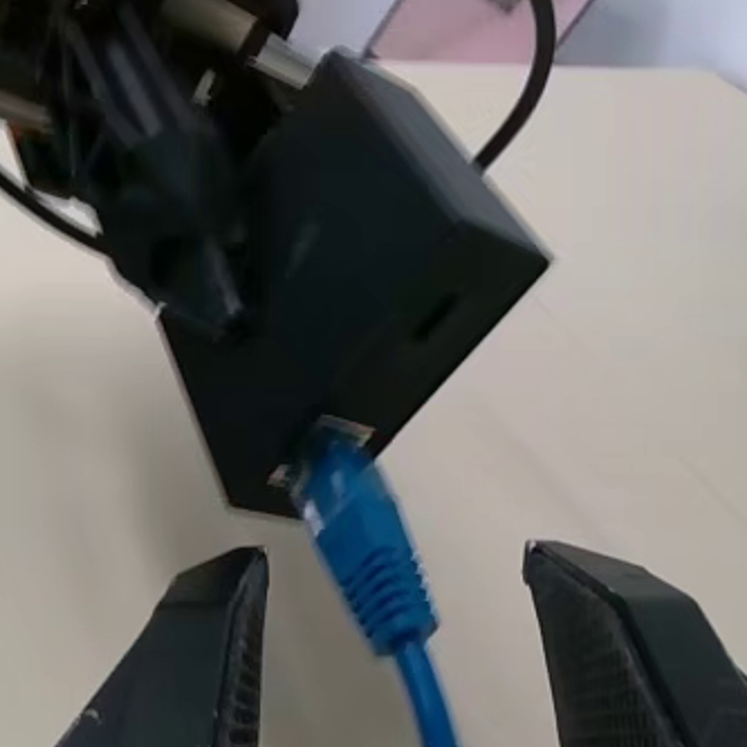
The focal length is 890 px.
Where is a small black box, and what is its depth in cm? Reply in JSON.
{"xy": [389, 256], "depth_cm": 12.7}
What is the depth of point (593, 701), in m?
0.08
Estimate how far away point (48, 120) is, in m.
0.17
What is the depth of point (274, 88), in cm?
17.2
